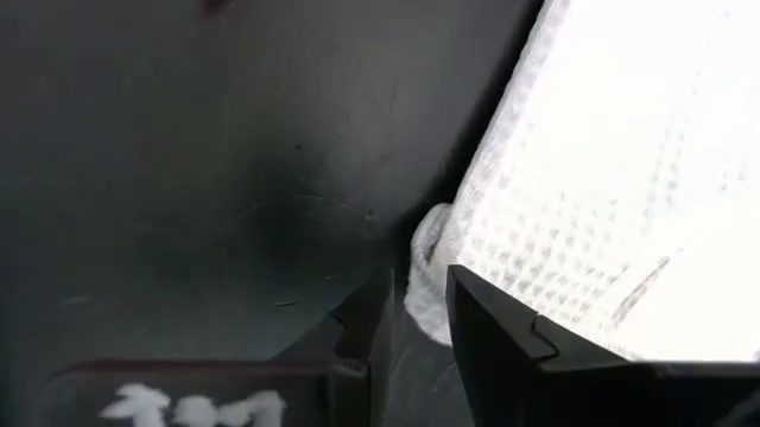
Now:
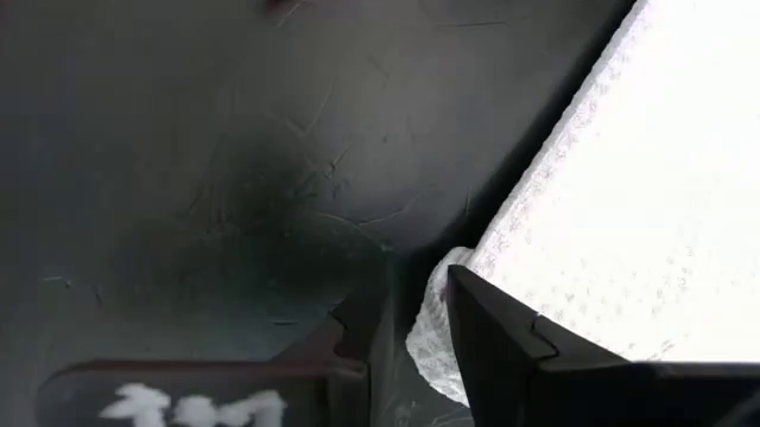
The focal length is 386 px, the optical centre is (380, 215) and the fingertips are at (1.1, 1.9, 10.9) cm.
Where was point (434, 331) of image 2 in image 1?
[425, 287]
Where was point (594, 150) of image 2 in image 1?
[550, 95]
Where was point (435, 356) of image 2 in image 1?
[431, 309]
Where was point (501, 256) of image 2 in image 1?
[477, 205]
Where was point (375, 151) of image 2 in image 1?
[343, 127]
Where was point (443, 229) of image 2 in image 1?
[422, 191]
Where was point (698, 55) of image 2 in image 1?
out of view
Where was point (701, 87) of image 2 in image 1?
out of view
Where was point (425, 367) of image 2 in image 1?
[425, 321]
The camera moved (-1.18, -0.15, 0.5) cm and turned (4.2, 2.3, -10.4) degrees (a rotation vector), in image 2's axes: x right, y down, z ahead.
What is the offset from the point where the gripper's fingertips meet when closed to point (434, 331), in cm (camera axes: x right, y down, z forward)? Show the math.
Same point in image 1: (425, 287)
Lens distortion: small
Corrected for the turn = (425, 287) rotated by (-4.2, -2.3, 10.4) degrees = (394, 322)
Parallax in x = 394 - 434 = -40 px
Pixels from centre = 394 - 380 = 14 px
Depth = (focal length × move right - pixels from centre × move ahead) / parallax = (386 × (-1.18) - 14 × 0.5) / (-40) = (-455.48 - 7) / (-40) = -462.48 / (-40) = 11.6 cm
Right of the camera = (x - centre x) × depth / focal length = (434 - 380) × 11.6 / 386 = 1.6 cm
Down from the camera = (y - centre y) × depth / focal length = (331 - 215) × 11.6 / 386 = 3.5 cm
From the fingertips = (right, down, depth) - fingertips = (1.6, 3.5, 11.6) - (1.1, 1.9, 10.9) = (0.5, 1.6, 0.7) cm
Between the fingers? maybe
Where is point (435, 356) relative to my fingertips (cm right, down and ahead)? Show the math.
Same point in image 1: (431, 309)
Lens distortion: small
Corrected for the turn = (431, 309) rotated by (-4.2, -2.3, 10.4) degrees = (396, 345)
Parallax in x = 396 - 435 = -39 px
Pixels from centre = 396 - 380 = 16 px
Depth = (focal length × move right - pixels from centre × move ahead) / parallax = (386 × (-1.18) - 16 × 0.5) / (-39) = (-455.48 - 8) / (-39) = -463.48 / (-39) = 11.9 cm
Right of the camera = (x - centre x) × depth / focal length = (435 - 380) × 11.9 / 386 = 1.7 cm
Down from the camera = (y - centre y) × depth / focal length = (356 - 215) × 11.9 / 386 = 4.3 cm
From the fingertips = (right, down, depth) - fingertips = (1.7, 4.3, 11.9) - (1.1, 1.9, 10.9) = (0.6, 2.4, 1.0) cm
Between the fingers? no
